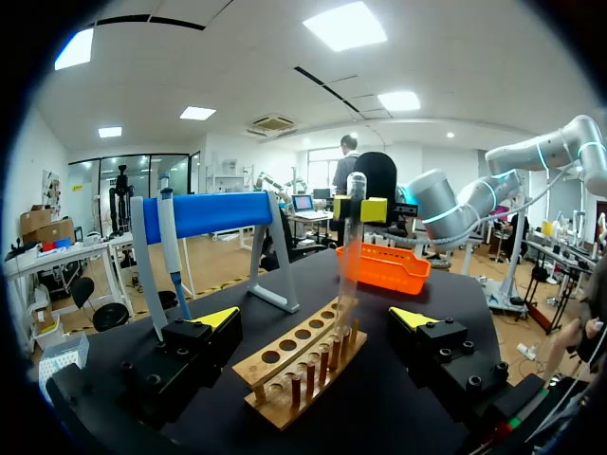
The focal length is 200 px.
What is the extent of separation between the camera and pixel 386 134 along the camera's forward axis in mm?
4064

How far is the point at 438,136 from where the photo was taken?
351.5 centimetres

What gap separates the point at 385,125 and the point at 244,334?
439.5cm

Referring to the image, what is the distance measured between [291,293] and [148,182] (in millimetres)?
5796

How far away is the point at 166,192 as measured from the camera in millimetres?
220

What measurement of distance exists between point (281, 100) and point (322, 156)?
326.7 centimetres

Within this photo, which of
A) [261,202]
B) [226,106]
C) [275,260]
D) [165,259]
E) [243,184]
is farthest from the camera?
[243,184]

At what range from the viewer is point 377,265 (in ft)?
1.82

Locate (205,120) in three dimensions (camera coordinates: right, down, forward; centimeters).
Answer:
(-223.3, -241.3, 321.1)

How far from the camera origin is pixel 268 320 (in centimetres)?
40.6

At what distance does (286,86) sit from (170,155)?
13.482 ft

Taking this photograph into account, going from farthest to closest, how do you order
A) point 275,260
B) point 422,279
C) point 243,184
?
1. point 243,184
2. point 275,260
3. point 422,279

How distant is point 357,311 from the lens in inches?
17.71

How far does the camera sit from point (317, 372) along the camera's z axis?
0.26m

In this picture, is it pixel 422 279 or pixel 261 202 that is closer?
pixel 261 202

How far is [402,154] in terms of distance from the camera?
460.4 cm

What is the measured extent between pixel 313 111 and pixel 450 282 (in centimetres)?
372.4

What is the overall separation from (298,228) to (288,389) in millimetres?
3165

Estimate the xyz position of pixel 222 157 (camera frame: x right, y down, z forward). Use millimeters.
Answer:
(-2236, -1958, 4319)

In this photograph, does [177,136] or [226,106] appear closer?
[226,106]

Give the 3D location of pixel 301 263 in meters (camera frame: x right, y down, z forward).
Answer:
(-0.046, 0.098, 0.760)

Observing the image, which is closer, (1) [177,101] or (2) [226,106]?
(1) [177,101]

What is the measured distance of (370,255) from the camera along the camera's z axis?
70.4cm
